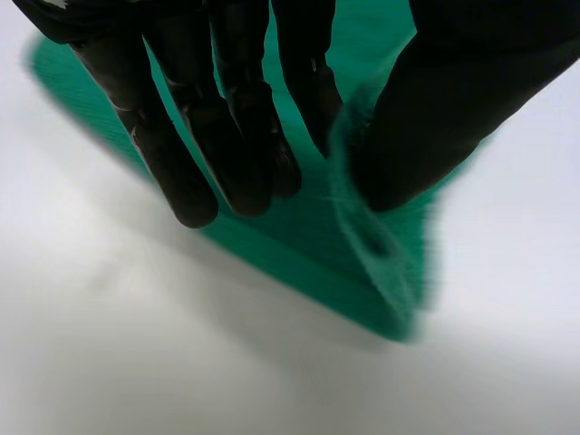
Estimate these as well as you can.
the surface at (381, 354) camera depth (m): 0.185
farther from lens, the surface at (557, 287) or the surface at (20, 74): surface at (20, 74)
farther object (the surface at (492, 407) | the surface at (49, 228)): surface at (49, 228)
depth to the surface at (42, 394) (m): 0.181
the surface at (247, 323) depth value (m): 0.194
